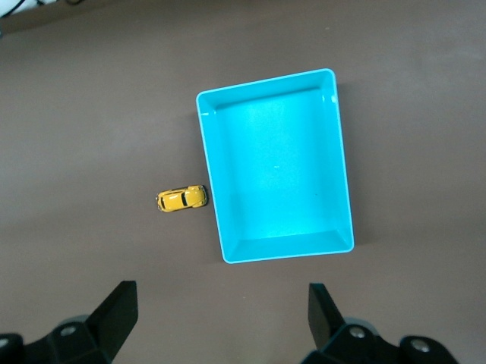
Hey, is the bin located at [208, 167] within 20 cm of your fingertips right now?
No.
